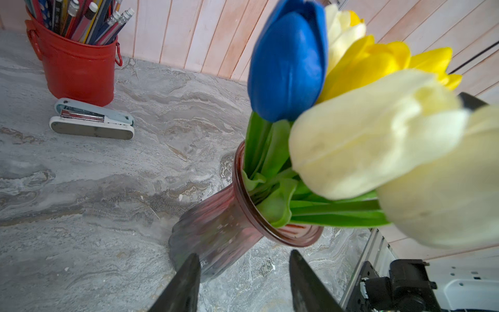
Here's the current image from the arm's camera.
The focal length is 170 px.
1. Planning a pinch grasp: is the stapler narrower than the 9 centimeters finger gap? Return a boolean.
true
